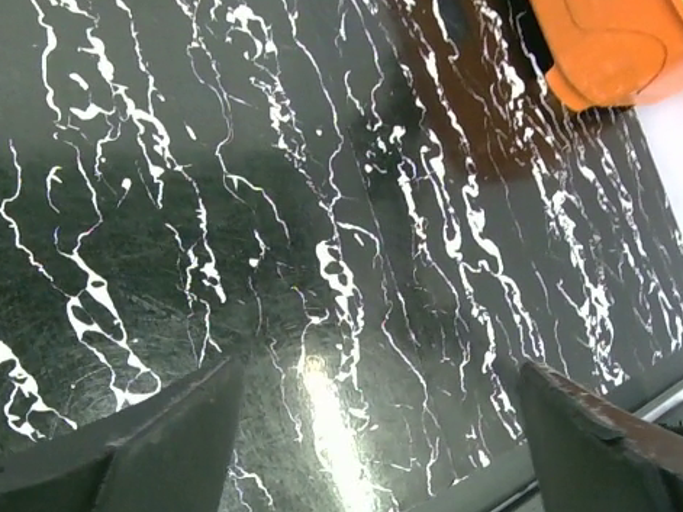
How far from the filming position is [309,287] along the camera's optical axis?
0.401 m

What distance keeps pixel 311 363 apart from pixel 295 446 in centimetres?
5.6

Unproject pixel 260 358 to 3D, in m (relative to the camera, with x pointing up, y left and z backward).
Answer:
(-0.067, 0.052, -0.366)

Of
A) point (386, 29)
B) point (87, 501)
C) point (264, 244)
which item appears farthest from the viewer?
point (386, 29)

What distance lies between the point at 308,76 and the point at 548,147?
30.3 centimetres

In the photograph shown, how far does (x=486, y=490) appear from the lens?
1.414 ft

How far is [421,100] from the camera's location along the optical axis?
1.726ft

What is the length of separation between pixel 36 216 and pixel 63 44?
0.113 meters

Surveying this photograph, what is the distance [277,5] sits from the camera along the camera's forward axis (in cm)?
46.6

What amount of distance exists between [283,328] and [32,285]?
0.482ft

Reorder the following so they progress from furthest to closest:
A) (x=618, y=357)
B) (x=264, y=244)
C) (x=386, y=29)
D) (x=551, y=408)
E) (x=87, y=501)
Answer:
(x=618, y=357), (x=386, y=29), (x=264, y=244), (x=551, y=408), (x=87, y=501)

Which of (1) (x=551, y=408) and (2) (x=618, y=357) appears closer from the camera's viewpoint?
(1) (x=551, y=408)

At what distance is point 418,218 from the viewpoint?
1.574 feet

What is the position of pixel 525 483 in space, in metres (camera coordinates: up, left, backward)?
(-0.194, -0.157, -0.458)

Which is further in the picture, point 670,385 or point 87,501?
point 670,385

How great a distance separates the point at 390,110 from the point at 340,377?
0.791 feet

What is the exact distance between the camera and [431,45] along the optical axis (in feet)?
1.835

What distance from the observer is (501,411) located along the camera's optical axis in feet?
1.523

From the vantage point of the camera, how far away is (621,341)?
1.941 feet

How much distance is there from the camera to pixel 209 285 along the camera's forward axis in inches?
14.27

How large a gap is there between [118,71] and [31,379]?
19.7 cm

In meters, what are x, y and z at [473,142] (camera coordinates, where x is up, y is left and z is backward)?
(0.110, -0.129, -0.550)

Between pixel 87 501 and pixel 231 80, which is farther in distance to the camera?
pixel 231 80
